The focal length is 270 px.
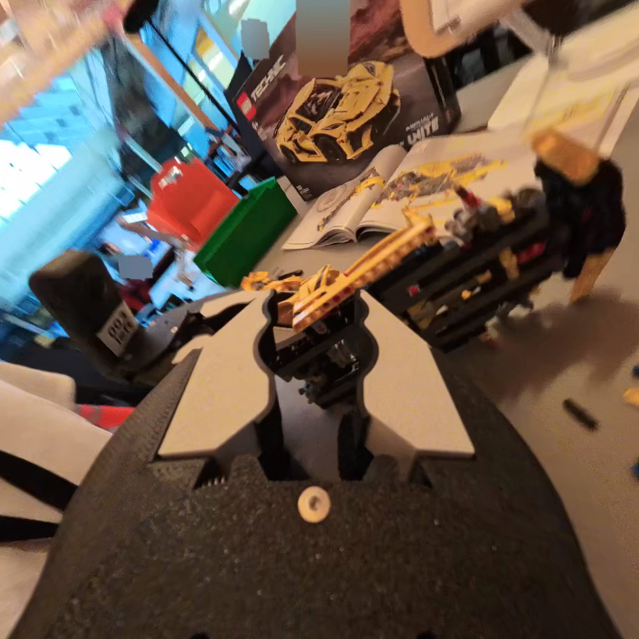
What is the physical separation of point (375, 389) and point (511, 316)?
19.3 centimetres

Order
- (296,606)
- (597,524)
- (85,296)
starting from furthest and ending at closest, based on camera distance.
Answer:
1. (85,296)
2. (597,524)
3. (296,606)

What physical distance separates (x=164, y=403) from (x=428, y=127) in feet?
1.789

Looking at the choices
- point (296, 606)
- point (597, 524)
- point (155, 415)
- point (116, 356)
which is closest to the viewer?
point (296, 606)

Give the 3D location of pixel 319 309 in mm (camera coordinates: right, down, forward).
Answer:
(0, -7, 170)

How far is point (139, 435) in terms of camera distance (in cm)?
6.6

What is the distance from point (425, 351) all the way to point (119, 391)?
1.262 meters

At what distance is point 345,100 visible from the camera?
46.8cm

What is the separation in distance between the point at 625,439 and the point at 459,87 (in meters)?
2.428

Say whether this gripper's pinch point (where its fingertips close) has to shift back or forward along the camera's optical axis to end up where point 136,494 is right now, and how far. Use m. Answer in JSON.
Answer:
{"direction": "back", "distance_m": 0.098}

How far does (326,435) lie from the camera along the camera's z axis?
262mm

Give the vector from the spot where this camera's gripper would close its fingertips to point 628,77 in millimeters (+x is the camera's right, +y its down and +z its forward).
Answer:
(312, -229, 118)

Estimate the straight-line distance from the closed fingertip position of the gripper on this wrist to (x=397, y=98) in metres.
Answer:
0.454

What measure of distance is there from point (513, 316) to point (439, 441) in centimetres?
19.6

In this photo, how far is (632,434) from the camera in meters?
0.139

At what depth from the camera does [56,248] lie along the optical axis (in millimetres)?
4452

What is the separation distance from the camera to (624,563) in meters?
0.119

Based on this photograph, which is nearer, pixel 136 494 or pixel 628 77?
pixel 136 494

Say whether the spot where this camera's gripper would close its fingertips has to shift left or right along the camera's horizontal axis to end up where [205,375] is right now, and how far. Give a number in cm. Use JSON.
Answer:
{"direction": "left", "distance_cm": 3.4}

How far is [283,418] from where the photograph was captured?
0.315 meters

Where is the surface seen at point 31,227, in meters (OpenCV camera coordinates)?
(-4.523, -1.452, 4.215)

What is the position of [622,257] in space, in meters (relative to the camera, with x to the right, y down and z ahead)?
(0.211, -0.043, 0.187)

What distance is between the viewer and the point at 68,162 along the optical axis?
181.06 inches

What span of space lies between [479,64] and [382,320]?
2.606 meters

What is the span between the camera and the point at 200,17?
4.359 m

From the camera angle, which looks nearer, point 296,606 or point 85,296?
point 296,606

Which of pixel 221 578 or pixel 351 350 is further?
pixel 351 350
